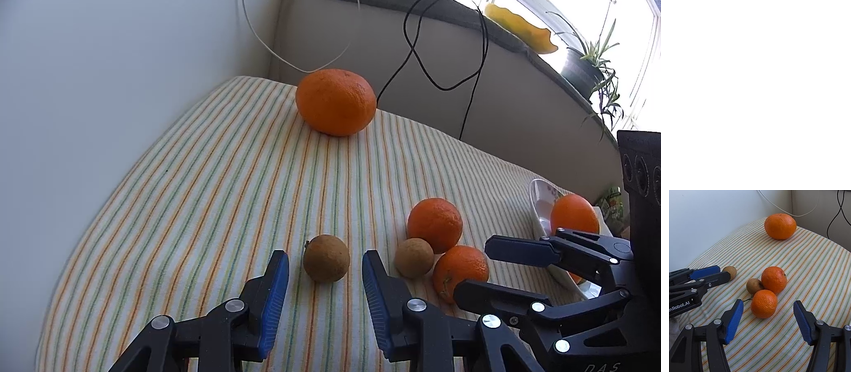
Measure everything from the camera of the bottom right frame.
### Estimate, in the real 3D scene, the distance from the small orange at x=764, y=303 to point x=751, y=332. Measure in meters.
0.046 meters

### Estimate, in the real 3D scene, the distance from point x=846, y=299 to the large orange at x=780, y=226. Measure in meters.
0.182 meters

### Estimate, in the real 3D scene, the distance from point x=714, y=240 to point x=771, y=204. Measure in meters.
0.240 meters

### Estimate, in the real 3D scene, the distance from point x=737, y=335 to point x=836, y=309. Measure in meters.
0.143 meters

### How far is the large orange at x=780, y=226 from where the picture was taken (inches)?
7.2 inches

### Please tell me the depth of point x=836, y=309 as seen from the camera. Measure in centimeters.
11.3 centimeters

